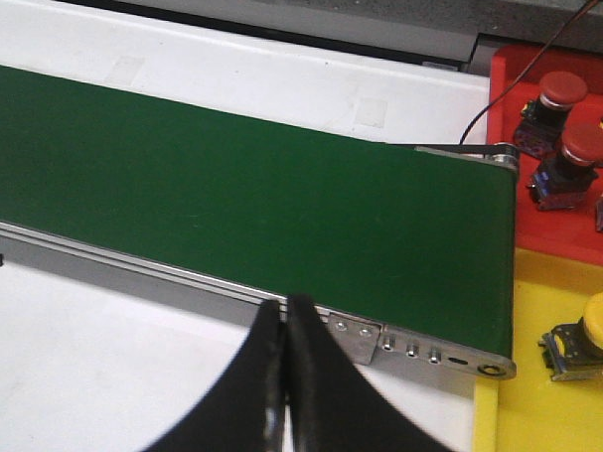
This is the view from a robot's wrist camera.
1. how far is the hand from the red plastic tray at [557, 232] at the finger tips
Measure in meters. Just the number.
0.38
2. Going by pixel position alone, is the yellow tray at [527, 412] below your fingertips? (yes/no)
Yes
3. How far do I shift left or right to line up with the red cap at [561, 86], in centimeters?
23 right
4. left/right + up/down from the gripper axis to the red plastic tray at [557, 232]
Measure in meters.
0.23 right / 0.10 down
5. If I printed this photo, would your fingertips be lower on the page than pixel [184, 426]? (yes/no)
No
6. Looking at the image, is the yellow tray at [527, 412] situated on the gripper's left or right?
right
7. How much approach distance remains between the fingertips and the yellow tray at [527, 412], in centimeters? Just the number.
17
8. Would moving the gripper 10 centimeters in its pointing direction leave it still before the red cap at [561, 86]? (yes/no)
Yes
